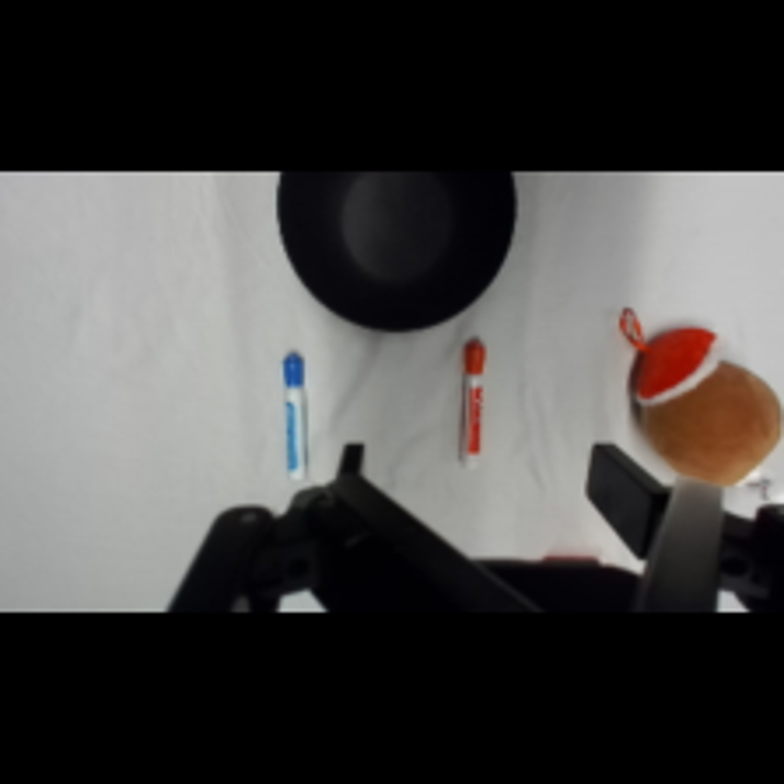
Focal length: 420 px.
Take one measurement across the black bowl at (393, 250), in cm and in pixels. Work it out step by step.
Real span ≈ 16.7 cm
Edge pixels: (288, 252), (505, 252)
Span in the image = 505 - 288 = 217 px
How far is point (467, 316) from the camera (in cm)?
38.7
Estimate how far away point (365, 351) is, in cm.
39.6
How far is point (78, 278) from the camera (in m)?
0.378
